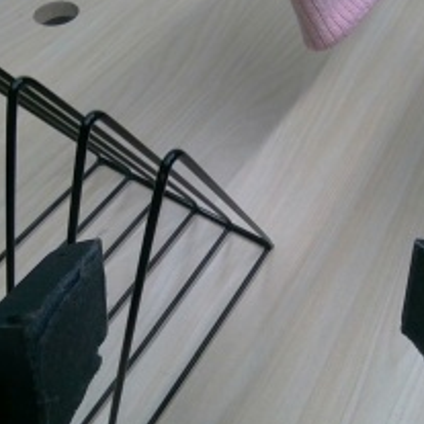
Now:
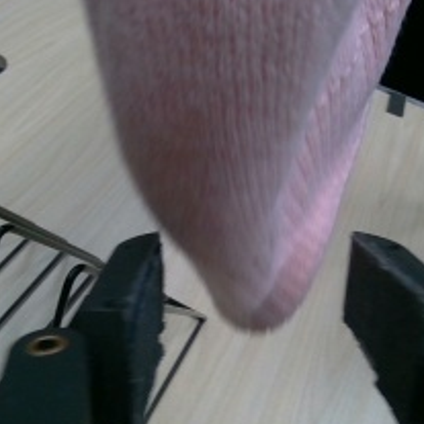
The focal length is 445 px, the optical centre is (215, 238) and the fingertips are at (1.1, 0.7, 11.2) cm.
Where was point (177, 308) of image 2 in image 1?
[241, 235]
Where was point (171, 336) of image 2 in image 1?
[230, 270]
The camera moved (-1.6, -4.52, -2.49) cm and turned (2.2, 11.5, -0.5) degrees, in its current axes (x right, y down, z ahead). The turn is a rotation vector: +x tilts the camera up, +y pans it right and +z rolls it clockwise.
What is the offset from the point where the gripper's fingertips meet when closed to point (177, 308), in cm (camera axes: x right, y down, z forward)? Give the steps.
Same point in image 1: (241, 235)
Lens distortion: small
Without the rotation = (241, 235) rotated by (-2.2, -11.5, 0.5) degrees = (151, 252)
Disparity in y = 252 - 308 = -56 px
Pixels from centre = 252 - 238 = 14 px
Depth = (focal length * move down - pixels from centre * move ahead) / disparity = (445 * (-4.52) - 14 * (-2.49)) / (-56) = (-2011.4 - (-34.86)) / (-56) = -1976.54 / (-56) = 35.3 cm
Right of the camera = (x - centre x) * depth / focal length = (177 - 215) * 35.3 / 445 = -3.0 cm
Down from the camera = (y - centre y) * depth / focal length = (308 - 238) * 35.3 / 445 = 5.6 cm
From the fingertips = (right, down, depth) - fingertips = (-3.0, 5.6, 35.3) - (1.1, 0.7, 11.2) = (-4.1, 4.9, 24.1) cm
Between the fingers? no
